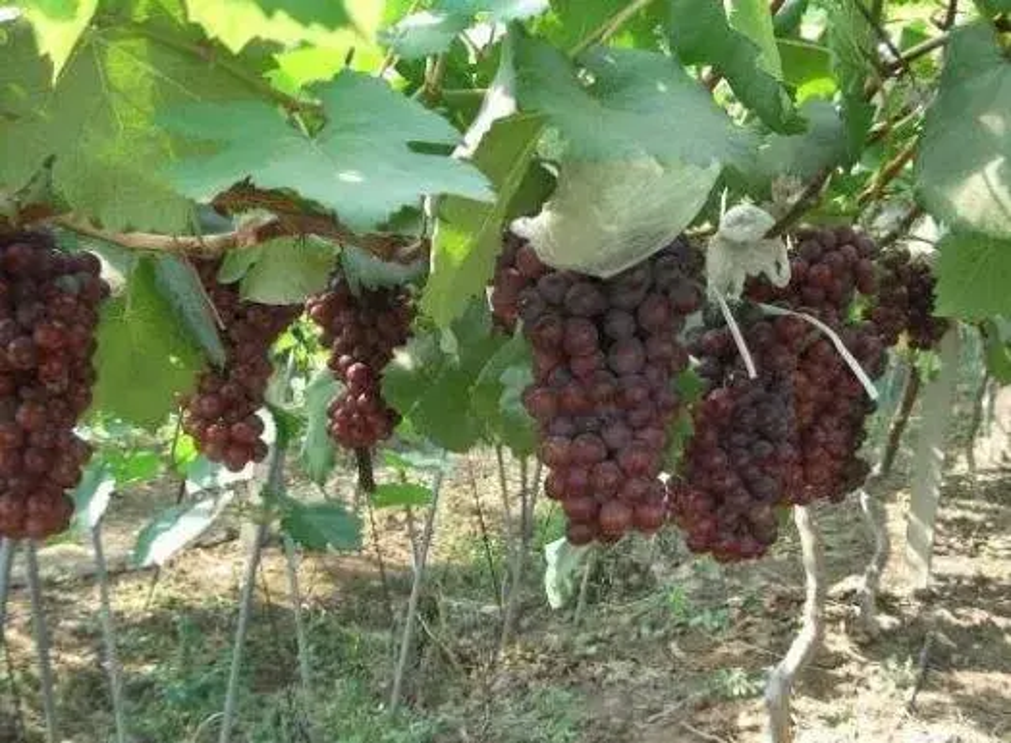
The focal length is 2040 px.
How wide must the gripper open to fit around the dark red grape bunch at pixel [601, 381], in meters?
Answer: 0.116 meters
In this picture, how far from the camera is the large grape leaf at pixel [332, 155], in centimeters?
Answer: 131.2 centimeters
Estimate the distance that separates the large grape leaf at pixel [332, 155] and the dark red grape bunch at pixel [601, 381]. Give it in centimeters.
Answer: 28.4 centimeters
